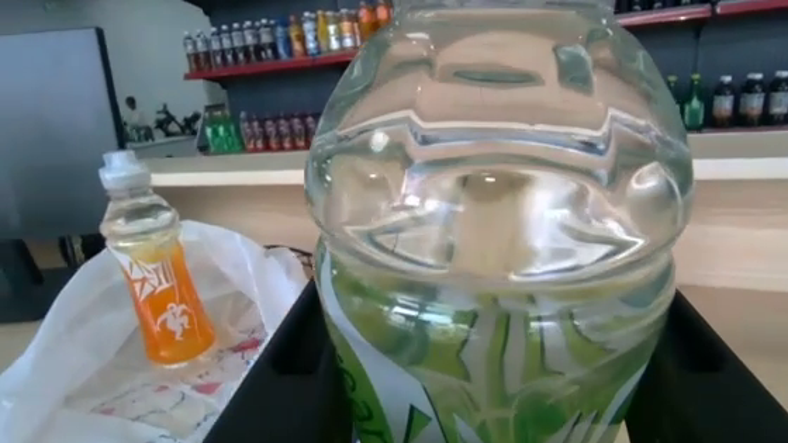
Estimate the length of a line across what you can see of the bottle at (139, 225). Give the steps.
Physical size ≈ 21.7 cm
Edge pixels: (113, 152), (190, 361)
Size in pixels = √((190 - 113)² + (361 - 152)²) = 223 px
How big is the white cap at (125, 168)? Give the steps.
Physical size ≈ 3.7 cm
Edge pixels: (125, 151), (125, 189)
Size in pixels = 189 - 151 = 38 px
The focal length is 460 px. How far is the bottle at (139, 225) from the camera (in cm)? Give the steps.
Depth = focal length × physical size / size in pixels = 460 × 21.7 / 223 = 44.8 cm
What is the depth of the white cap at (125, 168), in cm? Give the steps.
Depth = focal length × physical size / size in pixels = 460 × 3.7 / 38 = 44.8 cm
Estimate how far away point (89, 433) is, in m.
0.40
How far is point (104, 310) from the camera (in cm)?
49.4
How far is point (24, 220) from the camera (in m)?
0.68
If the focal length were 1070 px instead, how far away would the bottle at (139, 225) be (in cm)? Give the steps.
Depth = focal length × physical size / size in pixels = 1070 × 21.7 / 223 = 104.1 cm
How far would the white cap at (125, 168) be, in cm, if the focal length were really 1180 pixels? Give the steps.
Depth = focal length × physical size / size in pixels = 1180 × 3.7 / 38 = 114.9 cm
